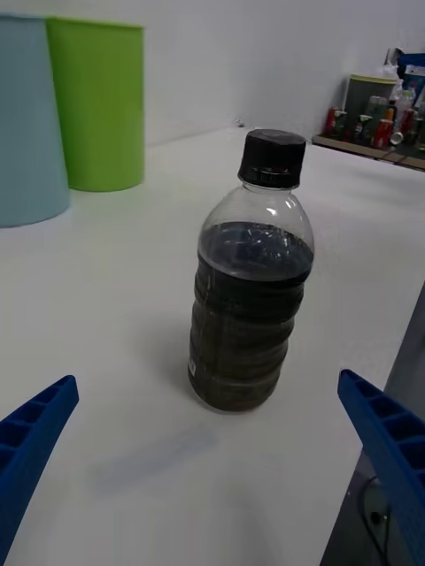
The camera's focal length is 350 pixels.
the bottle physical width ... 6 cm
camera range to the bottle ... 19 cm
